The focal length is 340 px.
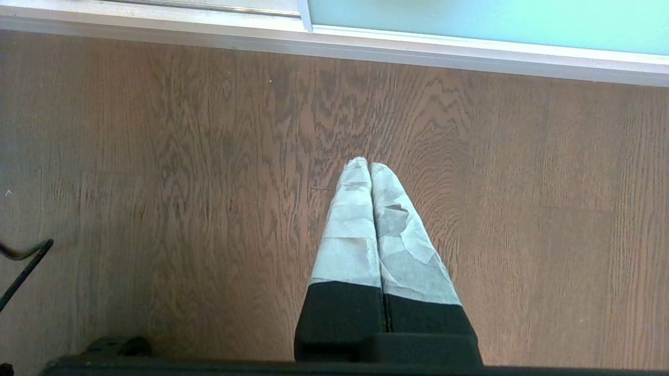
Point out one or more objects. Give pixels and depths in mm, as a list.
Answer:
- brown wood-grain floor (157, 183): 571 mm

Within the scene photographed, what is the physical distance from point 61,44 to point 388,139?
56.9 centimetres

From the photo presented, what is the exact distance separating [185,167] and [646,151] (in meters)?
0.793

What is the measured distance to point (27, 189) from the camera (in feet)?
1.863

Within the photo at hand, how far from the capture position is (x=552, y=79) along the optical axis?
0.567 meters

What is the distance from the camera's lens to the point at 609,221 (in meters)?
0.586

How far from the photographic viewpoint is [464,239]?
22.87 inches

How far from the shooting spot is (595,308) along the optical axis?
23.34 inches

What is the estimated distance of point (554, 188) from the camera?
579 mm

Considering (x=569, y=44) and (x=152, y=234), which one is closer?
(x=569, y=44)

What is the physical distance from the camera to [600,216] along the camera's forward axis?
585 millimetres

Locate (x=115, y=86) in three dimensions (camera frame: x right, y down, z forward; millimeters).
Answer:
(-372, -171, 562)

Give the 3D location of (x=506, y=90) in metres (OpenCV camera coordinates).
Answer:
(0.287, -0.166, 0.568)

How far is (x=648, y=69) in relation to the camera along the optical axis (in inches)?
20.05

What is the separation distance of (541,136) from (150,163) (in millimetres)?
667

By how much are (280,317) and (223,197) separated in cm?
23.0

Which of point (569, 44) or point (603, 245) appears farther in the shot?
point (603, 245)
